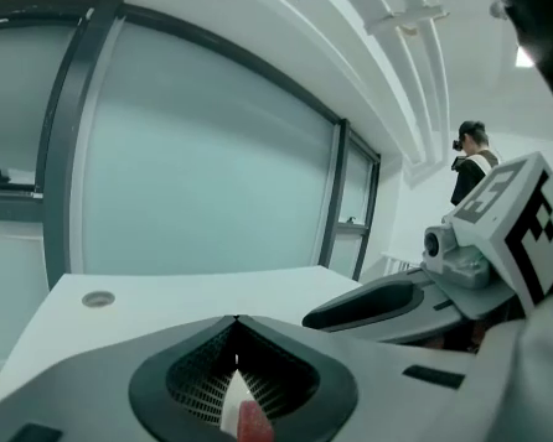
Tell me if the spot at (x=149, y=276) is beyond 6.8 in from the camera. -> Yes.
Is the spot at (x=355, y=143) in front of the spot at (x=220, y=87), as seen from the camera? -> No.
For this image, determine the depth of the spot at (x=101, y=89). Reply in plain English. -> 17.0 in from the camera.
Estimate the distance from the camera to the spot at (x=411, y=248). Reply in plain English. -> The depth is 100.3 in.
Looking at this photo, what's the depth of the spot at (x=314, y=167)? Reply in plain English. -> Approximately 52.5 in.
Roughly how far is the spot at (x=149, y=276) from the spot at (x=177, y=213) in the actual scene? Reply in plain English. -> 16.4 in
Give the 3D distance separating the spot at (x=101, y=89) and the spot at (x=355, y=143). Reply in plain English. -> Around 69.7 in, point to point.
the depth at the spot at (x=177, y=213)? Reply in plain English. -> The camera is 29.1 in from the spot at (x=177, y=213).
